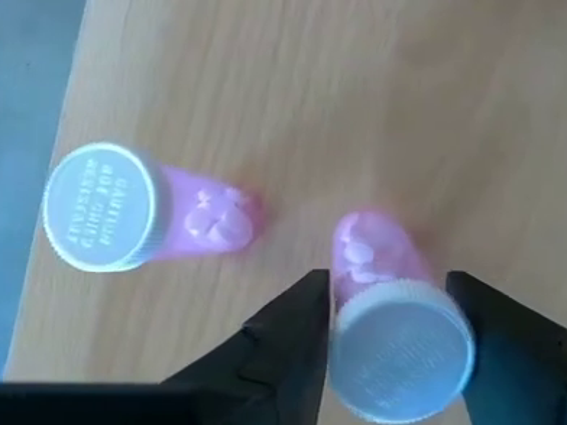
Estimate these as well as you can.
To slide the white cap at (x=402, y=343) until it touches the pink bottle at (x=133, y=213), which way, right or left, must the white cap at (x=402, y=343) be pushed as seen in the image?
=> left
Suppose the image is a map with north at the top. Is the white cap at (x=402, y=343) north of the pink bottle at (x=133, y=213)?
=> no
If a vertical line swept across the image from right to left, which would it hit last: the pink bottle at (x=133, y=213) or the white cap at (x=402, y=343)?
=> the pink bottle
